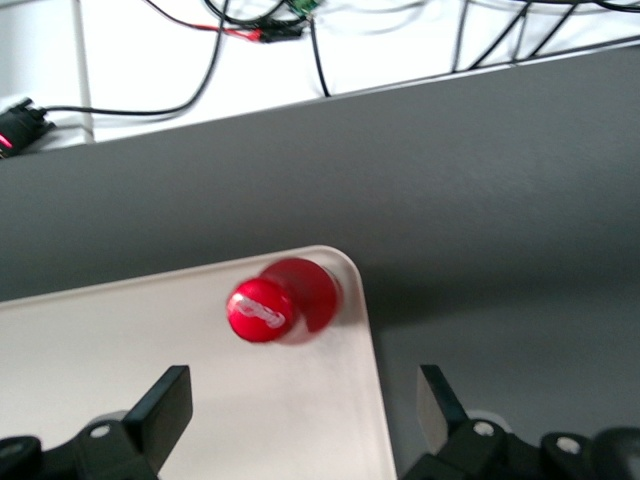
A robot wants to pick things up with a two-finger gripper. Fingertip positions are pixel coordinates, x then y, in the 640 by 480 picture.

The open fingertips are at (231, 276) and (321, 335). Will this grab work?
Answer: Yes

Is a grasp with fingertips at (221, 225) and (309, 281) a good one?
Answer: No

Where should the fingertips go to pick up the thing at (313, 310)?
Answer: [[275, 251], [307, 354]]

